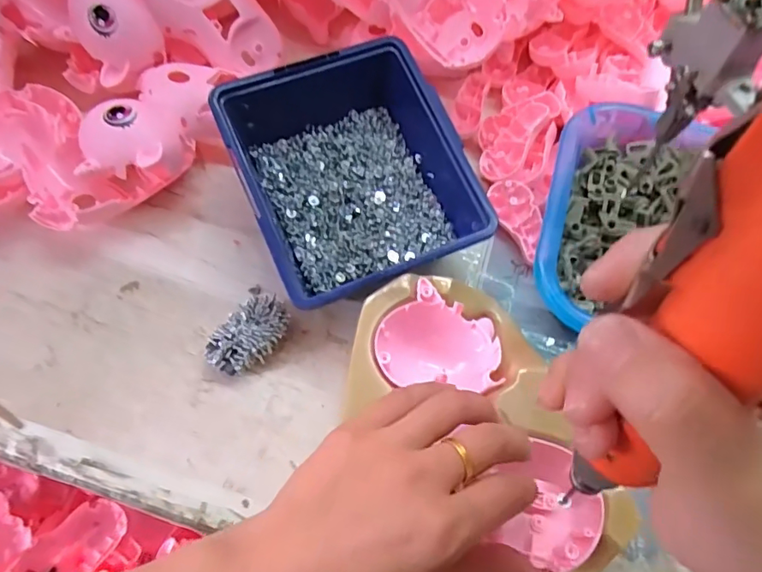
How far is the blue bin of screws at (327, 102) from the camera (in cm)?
35.5
